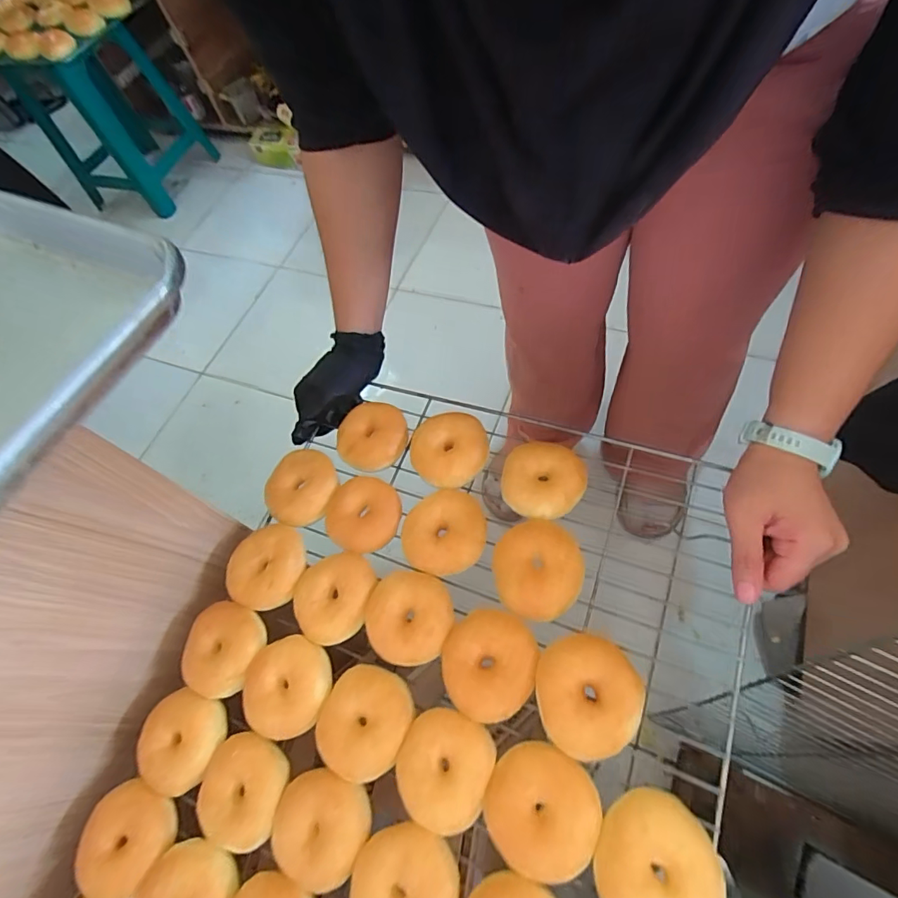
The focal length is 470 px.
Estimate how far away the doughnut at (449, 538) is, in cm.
39.0
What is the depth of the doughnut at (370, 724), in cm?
34.6
